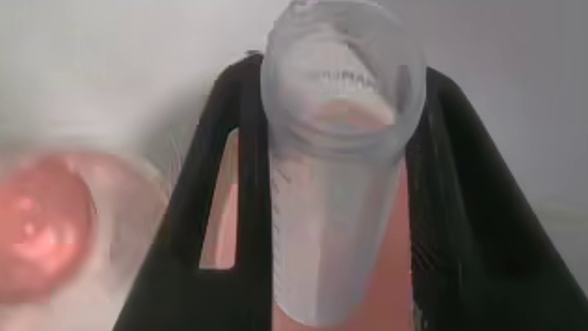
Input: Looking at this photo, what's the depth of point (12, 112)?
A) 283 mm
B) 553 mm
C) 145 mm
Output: A
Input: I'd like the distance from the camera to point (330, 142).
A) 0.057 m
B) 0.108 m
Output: B
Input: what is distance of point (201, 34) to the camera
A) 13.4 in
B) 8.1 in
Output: A
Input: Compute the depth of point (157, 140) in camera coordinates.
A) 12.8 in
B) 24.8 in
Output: A
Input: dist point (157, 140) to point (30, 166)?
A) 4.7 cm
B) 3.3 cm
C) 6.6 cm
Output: C
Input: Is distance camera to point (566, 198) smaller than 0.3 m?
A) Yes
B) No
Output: B
